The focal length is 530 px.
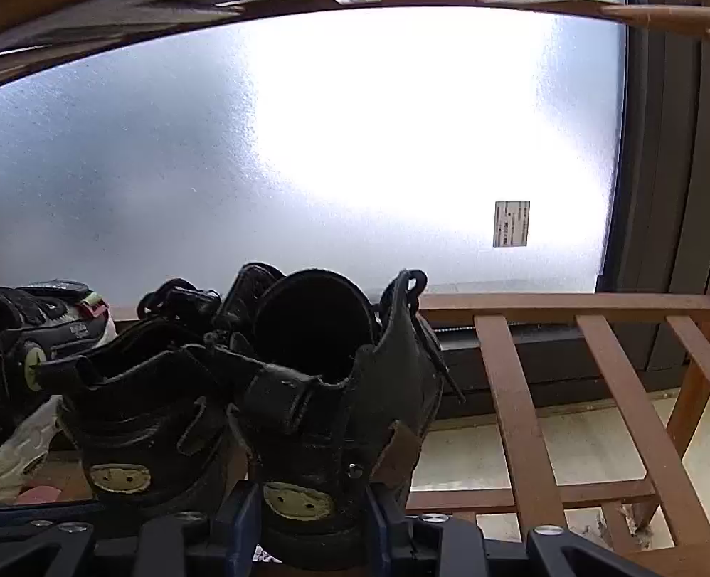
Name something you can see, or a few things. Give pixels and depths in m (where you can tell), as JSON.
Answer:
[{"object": "frosted window", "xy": [289, 159]}, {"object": "slatted wooden shelf", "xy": [516, 430], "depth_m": 0.244}]

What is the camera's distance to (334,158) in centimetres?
48.5

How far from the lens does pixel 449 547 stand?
0.081 metres

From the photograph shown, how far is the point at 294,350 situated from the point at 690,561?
17.9 centimetres

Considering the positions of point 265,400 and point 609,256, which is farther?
point 609,256

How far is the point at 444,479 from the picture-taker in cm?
52.0

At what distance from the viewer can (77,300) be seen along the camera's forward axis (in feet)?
0.985

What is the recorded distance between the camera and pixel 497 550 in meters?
0.084

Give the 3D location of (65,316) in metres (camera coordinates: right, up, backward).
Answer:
(-0.170, -0.012, -0.280)

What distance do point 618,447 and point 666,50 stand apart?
439 millimetres

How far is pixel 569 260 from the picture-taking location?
55.4 cm

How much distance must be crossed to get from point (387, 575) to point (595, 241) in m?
0.538

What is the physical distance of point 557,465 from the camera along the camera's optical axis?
1.731 ft

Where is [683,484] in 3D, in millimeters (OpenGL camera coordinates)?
(155, -84, -200)

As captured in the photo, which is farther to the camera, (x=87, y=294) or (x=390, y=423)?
(x=87, y=294)

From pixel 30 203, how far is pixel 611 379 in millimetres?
531

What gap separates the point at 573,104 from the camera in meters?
0.473

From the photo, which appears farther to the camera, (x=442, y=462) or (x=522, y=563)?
(x=442, y=462)
